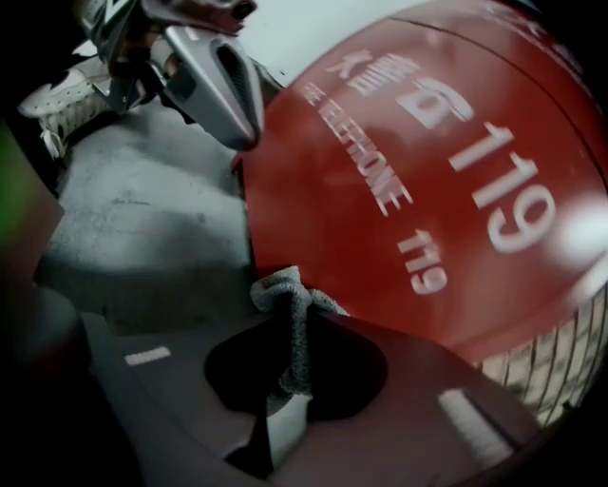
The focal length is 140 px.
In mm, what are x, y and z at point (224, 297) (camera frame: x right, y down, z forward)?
(-93, 69, 153)

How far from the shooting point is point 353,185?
0.292ft

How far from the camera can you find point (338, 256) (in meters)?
0.09

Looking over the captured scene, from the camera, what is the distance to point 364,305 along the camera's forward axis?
0.08m

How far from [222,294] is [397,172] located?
201 millimetres

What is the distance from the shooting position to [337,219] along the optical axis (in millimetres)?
96

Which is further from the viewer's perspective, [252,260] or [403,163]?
[252,260]

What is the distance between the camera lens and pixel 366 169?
83 mm

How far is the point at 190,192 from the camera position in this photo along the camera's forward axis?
16.8 cm

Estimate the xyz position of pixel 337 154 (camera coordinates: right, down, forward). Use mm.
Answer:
(26, -64, 97)

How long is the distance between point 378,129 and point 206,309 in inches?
8.90

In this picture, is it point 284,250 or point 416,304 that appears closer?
point 416,304

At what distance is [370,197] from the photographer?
8.1 centimetres

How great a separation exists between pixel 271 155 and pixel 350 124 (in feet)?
0.32

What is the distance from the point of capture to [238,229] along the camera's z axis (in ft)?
0.67

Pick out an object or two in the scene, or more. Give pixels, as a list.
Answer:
- grey cloth (300, 328)

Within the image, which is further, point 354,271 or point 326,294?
point 326,294

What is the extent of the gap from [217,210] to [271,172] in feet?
0.34
